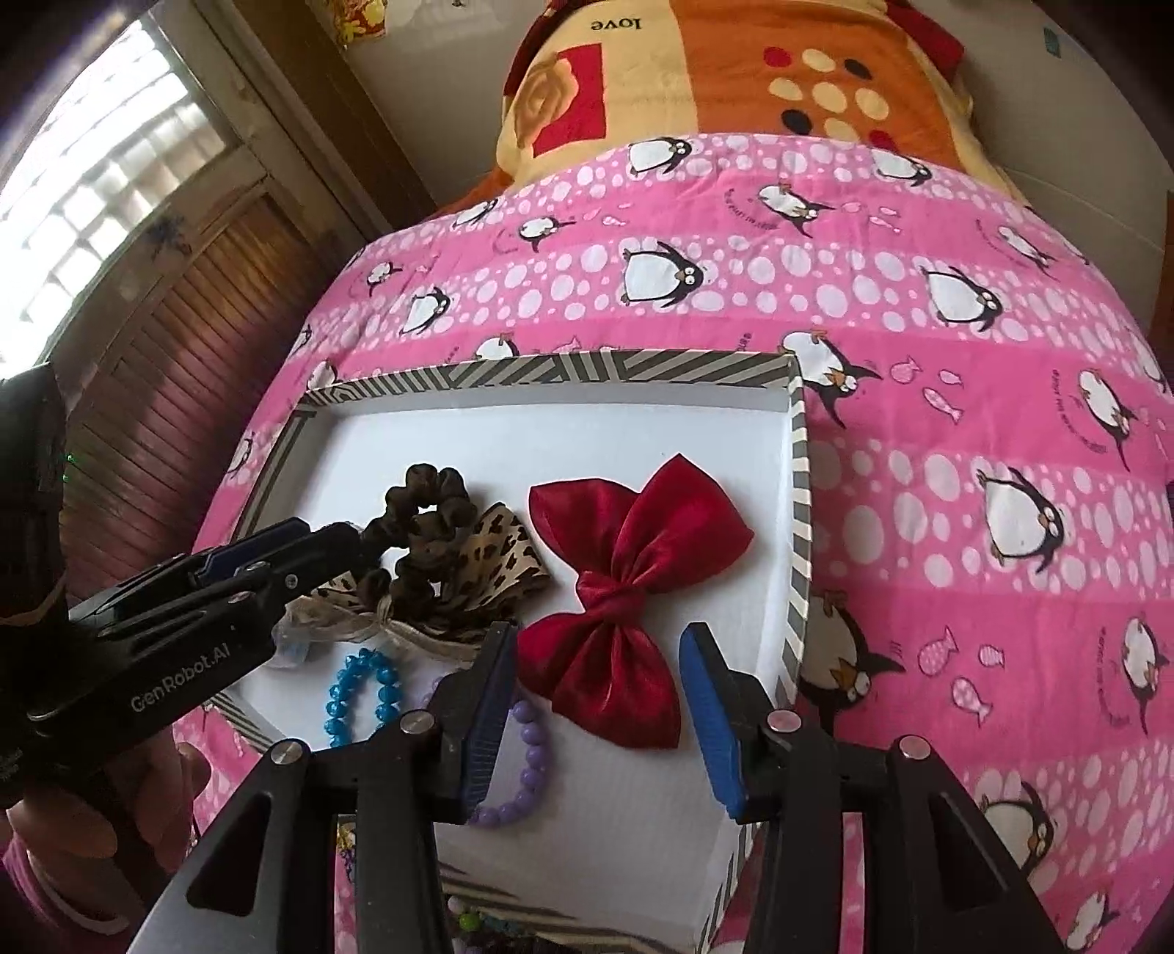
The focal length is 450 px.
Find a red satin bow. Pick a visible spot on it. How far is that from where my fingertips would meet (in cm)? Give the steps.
Where the fingertips would meet: pixel (594, 645), depth ~ 12.9 cm
Red satin bow: pixel (632, 580), depth ~ 16.2 cm
Ahead = object depth - fingertip depth = 16.2 - 12.9 = 3.3 cm
Right of the fingertips ~ 1.4 cm
Down from the fingertips ~ -1.5 cm
Straight-line distance = sqrt(ahead**2 + right**2 + down**2) = sqrt(3.3**2 + 1.4**2 + (-1.5)**2) = 3.9 cm
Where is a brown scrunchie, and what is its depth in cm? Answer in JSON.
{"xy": [426, 525], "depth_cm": 19.6}
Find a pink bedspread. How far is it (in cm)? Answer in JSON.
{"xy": [954, 456], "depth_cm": 15.8}
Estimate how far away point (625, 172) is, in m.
0.28
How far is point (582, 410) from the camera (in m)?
0.23
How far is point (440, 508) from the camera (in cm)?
20.3
